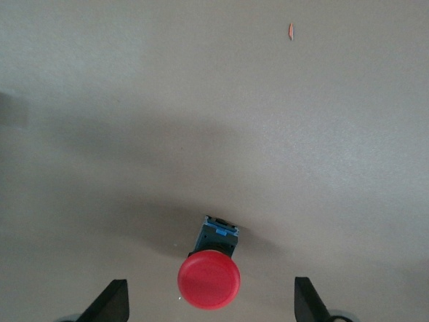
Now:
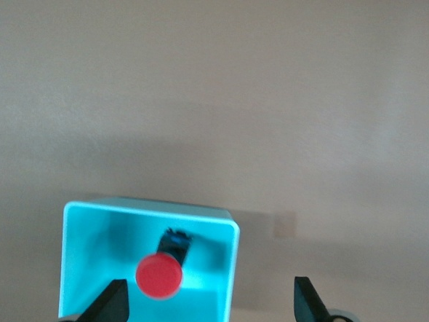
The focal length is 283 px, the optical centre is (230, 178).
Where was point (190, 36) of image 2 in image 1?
out of view
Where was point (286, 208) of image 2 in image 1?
[16, 85]
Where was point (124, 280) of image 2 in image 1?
on the gripper
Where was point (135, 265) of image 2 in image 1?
out of view
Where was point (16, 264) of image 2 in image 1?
out of view
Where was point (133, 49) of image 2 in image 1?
out of view
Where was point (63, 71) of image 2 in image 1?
out of view
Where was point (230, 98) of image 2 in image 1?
out of view
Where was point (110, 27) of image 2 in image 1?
out of view
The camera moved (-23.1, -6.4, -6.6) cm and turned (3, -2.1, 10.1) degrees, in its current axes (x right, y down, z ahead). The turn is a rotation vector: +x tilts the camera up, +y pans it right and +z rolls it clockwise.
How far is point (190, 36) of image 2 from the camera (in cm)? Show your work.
Same point in image 1: out of view, so can't triangulate
Estimated depth ≈ 27.9 cm
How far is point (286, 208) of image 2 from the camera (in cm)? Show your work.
Same point in image 1: (16, 85)
Lens distortion: small
Without the rotation = (16, 85) rotated by (-3, 2.1, -10.1) degrees = (23, 140)
Shift in x = 23 - 286 = -263 px
Pixels from centre = 23 - 230 = -207 px
Depth = (focal length × move right - pixels from centre × move ahead) / shift = (283 × (-23.1) - (-207) × (-6.6)) / (-263) = (-6537.3 - 1366.2) / (-263) = -7903.5 / (-263) = 30.1 cm
